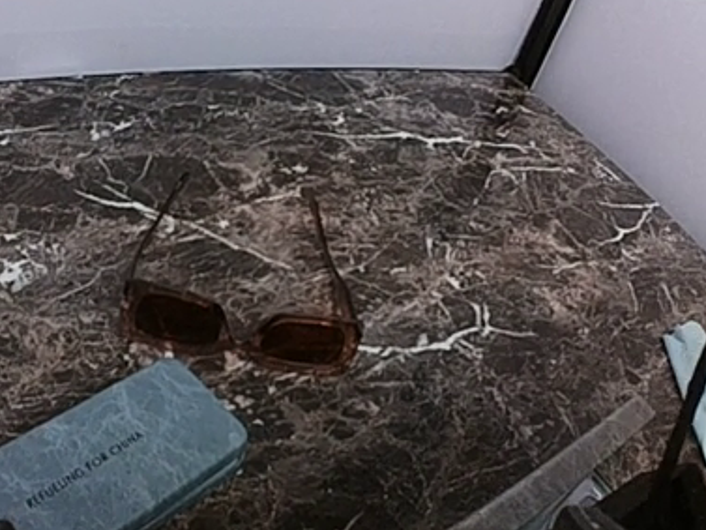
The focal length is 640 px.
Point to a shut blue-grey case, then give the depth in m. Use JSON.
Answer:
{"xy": [81, 469], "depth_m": 0.267}

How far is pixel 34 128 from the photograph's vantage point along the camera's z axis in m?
0.478

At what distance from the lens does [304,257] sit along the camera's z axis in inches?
18.54

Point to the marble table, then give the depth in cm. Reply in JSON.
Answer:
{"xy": [446, 197], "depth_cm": 59.1}

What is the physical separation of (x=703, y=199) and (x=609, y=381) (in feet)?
1.380

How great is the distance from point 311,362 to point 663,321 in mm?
360

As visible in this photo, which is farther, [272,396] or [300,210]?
[300,210]

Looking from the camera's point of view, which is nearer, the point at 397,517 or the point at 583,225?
the point at 397,517

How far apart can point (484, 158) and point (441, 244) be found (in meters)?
0.178

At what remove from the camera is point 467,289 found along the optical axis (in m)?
0.505

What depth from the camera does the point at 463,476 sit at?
37.5 cm

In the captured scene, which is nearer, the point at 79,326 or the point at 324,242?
the point at 79,326

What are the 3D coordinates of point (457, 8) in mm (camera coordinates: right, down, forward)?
(144, -334, 795)

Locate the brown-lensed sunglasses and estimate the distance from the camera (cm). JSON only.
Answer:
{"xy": [308, 341], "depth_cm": 38.0}

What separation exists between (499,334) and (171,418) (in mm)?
265

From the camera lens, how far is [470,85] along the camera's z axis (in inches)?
31.84

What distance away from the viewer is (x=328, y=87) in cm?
68.0

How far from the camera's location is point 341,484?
346mm

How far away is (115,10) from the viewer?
55.3 centimetres

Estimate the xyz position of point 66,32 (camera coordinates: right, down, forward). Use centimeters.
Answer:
(-27.0, -22.0, 54.0)
